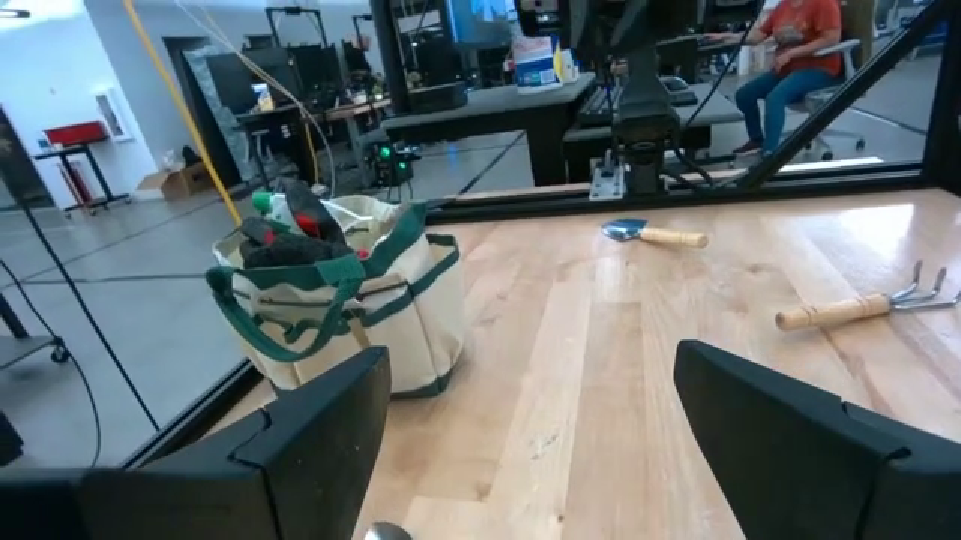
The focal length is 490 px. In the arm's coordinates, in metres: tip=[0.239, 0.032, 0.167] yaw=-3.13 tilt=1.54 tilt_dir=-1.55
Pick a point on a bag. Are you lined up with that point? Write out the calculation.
Bag: at (308, 314)
Going straight down, the gripper lands: below the picture
Error right in the picture ≈ -0.139 m
Error up in the picture ≈ 0.193 m
Picture right, in the arm's axes = (cos(yaw), sin(yaw)) = (cos(-3.13), sin(-3.13)) = (-1.000, -0.012)
Picture up, in the arm's axes = (-sin(yaw), cos(yaw)) = (0.012, -1.000)
Move = error right × picture right + error up × picture up = -0.139 × (-1.000, -0.012) + 0.193 × (0.012, -1.000) = (0.141, -0.191) m
Target = tip + move = (0.239, 0.032) + (0.141, -0.191) = (0.380, -0.159) m
Distance to move = √(0.141² + (-0.191)²) = 0.237 m
Lined up (within 0.02 m)? 0.237 ≥ 0.02, so no
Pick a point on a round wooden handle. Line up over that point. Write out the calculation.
Round wooden handle: at (859, 308)
Going straight down, the gripper lands: below the picture
Error right in the picture ≈ 0.270 m
Error up in the picture ≈ 0.256 m
Picture right, in the arm's axes = (cos(yaw), sin(yaw)) = (cos(-3.13), sin(-3.13)) = (-1.000, -0.012)
Picture up, in the arm's axes = (-sin(yaw), cos(yaw)) = (0.012, -1.000)
Move = error right × picture right + error up × picture up = 0.270 × (-1.000, -0.012) + 0.256 × (0.012, -1.000) = (-0.267, -0.259) m
Target = tip + move = (0.239, 0.032) + (-0.267, -0.259) = (-0.028, -0.227) m
Distance to move = √((-0.267)² + (-0.259)²) = 0.372 m
Lined up before moving (within 0.02 m)? 0.372 ≥ 0.02, so no
